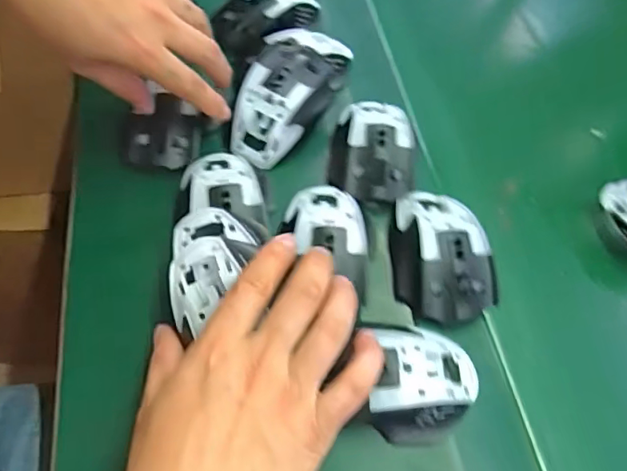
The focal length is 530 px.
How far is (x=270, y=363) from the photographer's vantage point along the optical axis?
0.897ft

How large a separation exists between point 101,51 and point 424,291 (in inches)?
11.04

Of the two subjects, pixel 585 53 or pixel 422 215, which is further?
pixel 585 53

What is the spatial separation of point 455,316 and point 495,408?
0.221 ft

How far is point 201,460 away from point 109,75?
11.03 inches

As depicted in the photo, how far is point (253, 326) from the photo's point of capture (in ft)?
0.952

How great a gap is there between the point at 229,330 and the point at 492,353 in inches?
7.88

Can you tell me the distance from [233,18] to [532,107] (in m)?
0.694

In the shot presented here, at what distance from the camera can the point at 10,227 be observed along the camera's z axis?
65.3cm

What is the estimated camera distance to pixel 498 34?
1.034m

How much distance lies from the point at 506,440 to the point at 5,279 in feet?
2.279

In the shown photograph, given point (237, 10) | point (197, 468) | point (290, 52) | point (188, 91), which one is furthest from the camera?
point (237, 10)

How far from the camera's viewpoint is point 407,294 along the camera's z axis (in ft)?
1.294

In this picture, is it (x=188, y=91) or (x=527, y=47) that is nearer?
(x=188, y=91)

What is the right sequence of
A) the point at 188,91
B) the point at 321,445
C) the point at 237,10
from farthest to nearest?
the point at 237,10 > the point at 188,91 > the point at 321,445

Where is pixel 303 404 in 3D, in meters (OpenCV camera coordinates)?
(-0.005, 0.085, 0.270)

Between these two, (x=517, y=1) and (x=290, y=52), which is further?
(x=517, y=1)

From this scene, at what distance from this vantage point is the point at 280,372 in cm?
27.3

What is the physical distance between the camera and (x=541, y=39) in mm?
968

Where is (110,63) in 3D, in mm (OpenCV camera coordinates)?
(-142, -120, 378)

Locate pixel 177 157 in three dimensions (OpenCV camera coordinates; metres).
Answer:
(-0.113, -0.065, 0.445)

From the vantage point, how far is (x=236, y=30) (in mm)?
527

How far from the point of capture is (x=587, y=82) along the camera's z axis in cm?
92.5
